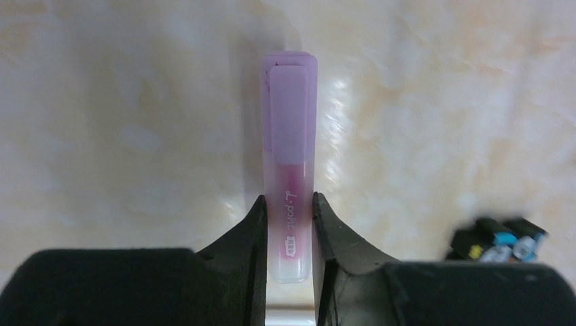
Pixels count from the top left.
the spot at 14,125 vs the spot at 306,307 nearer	the spot at 14,125
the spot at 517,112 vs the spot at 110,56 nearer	the spot at 110,56
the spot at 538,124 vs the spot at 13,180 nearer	the spot at 13,180
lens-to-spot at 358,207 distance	18.1 cm
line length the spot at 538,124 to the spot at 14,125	29.0 cm
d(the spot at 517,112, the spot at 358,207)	12.1 cm
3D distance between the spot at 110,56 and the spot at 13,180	6.9 cm
